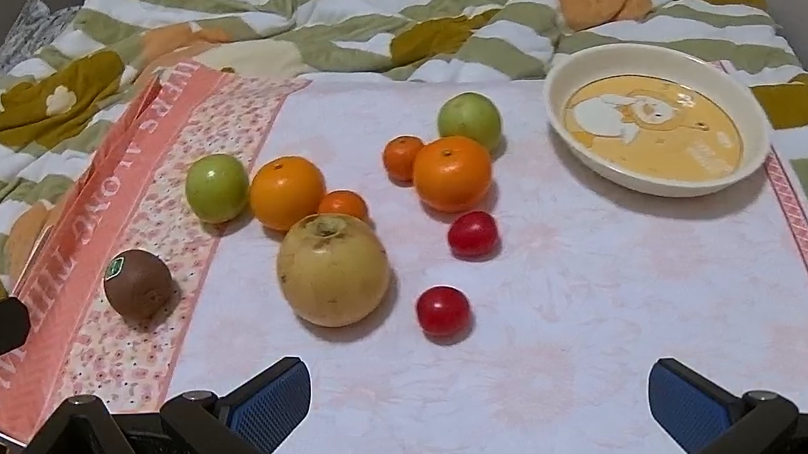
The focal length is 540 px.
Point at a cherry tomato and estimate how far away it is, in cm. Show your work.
Position in the image: (441, 308)
Edges: (417, 317), (469, 304)
Apparent size = √((469 - 417)² + (317 - 304)²) = 54 px
Actual size ≈ 3.3 cm
Depth = focal length · actual size / apparent size = 540 · 3.3 / 54 = 33.0 cm
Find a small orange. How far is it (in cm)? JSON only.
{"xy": [287, 189], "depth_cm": 36.7}
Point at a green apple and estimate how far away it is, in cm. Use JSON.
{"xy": [216, 179], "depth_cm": 37.6}
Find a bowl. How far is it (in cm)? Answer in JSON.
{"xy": [612, 60], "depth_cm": 48.9}
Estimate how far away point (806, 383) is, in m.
0.291
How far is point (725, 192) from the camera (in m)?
0.402
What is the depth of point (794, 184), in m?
0.395
